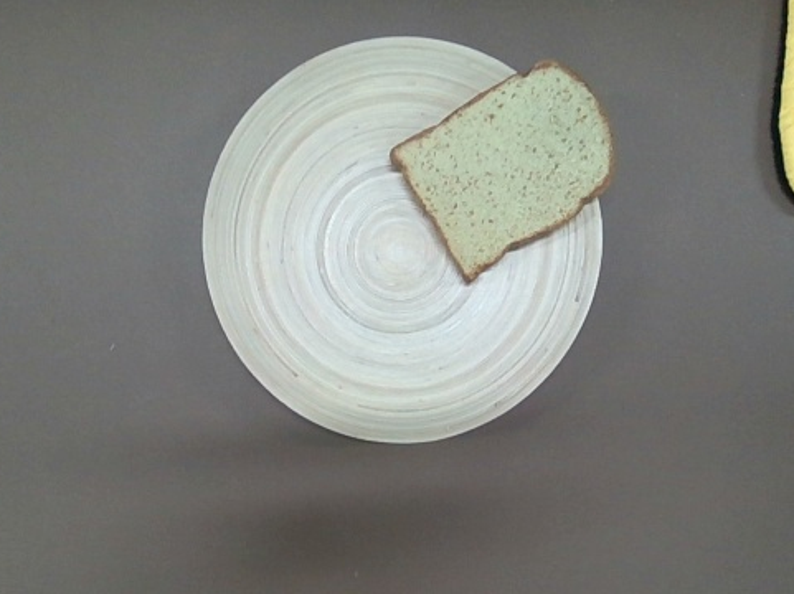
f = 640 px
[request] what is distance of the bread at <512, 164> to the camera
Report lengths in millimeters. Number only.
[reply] 465
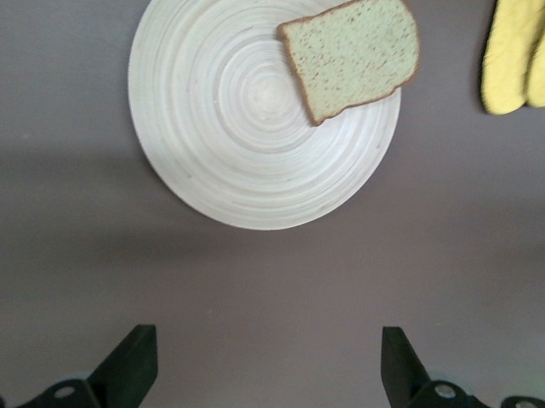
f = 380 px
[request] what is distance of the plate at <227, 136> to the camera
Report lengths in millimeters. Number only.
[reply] 426
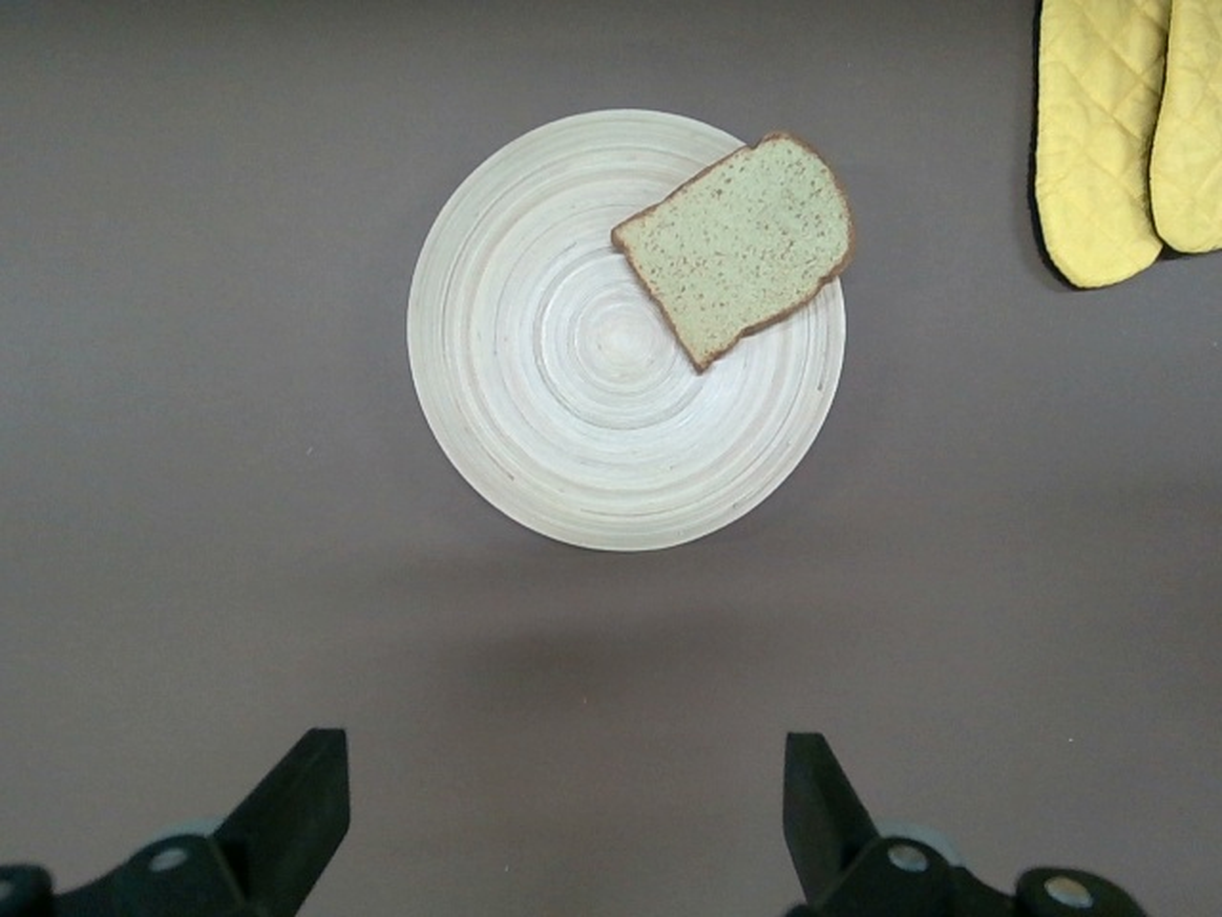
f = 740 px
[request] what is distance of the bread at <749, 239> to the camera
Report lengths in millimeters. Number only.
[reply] 494
